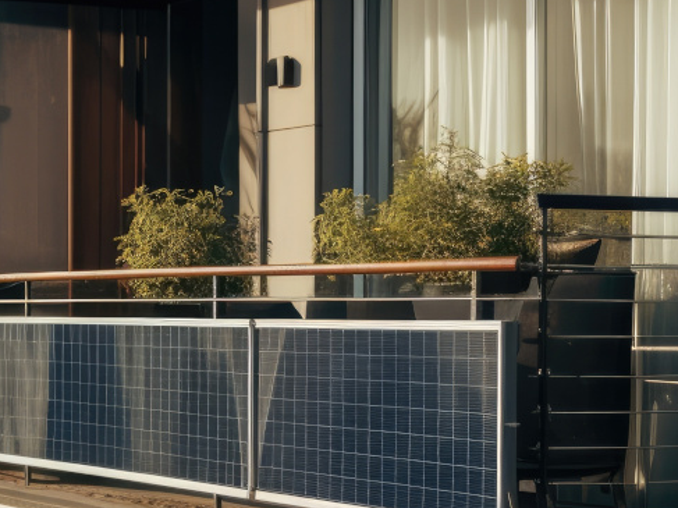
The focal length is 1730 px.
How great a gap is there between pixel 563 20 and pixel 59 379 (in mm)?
3465

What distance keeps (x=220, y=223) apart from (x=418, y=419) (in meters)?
3.96

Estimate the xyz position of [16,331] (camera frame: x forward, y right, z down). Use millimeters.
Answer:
(10292, -1935, 468)

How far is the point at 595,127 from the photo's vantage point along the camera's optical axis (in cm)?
881

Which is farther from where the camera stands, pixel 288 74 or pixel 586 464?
pixel 288 74

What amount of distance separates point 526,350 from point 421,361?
432 mm

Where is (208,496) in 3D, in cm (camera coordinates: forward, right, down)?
(941, -71, 132)

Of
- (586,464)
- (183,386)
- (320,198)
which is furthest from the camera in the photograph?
(320,198)

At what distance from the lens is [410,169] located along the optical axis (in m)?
9.92

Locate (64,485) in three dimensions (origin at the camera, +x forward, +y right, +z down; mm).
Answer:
(10483, -1668, 1405)

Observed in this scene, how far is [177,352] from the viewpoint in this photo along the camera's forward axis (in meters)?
8.66

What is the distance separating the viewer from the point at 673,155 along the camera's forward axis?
8.37m

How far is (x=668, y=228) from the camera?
27.3 ft

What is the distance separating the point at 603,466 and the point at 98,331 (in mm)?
3418

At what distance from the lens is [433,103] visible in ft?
32.7

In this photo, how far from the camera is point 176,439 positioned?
8.68 meters

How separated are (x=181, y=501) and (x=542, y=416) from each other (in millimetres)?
3364

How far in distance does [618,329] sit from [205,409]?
2251mm

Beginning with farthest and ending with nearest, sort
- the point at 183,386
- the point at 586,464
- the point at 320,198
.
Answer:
the point at 320,198 > the point at 183,386 > the point at 586,464

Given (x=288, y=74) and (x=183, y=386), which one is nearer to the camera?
(x=183, y=386)

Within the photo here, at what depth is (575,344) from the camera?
22.9 feet

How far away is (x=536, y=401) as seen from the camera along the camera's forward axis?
691 centimetres
